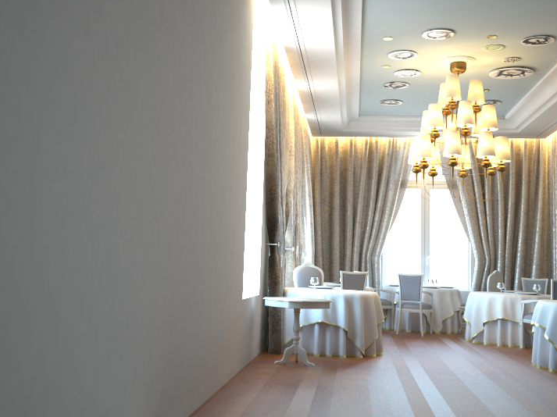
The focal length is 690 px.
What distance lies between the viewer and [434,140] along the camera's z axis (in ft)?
33.4

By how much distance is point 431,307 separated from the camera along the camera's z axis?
1309cm

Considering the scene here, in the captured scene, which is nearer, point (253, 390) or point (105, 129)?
point (105, 129)

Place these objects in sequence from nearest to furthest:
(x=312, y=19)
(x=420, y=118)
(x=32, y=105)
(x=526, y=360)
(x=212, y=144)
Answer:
(x=32, y=105) → (x=212, y=144) → (x=312, y=19) → (x=526, y=360) → (x=420, y=118)

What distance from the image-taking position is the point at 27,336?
8.46ft

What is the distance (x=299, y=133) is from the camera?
12.6 meters

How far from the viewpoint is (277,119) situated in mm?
9220

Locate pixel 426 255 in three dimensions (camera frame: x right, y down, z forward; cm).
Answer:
(326, 103, 1550)

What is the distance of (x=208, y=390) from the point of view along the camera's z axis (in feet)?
19.6

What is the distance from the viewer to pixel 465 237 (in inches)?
608

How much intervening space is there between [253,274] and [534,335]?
3759 millimetres

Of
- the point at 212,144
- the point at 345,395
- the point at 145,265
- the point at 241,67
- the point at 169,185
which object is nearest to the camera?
the point at 145,265

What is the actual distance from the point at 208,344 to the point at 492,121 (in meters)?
6.05

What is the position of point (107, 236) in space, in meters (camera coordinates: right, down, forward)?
(-0.84, 0.14, 3.39)

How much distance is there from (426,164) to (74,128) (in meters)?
7.74

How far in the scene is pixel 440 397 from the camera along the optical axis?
654 cm

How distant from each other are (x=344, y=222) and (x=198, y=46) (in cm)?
1064

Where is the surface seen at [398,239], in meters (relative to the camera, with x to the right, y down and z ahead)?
(3.73, 0.96, 21.98)

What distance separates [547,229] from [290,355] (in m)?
8.29

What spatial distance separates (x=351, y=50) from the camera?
32.6ft

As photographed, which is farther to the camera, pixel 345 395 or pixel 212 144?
pixel 345 395

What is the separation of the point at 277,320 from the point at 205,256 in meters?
3.78

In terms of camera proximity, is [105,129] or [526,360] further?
[526,360]
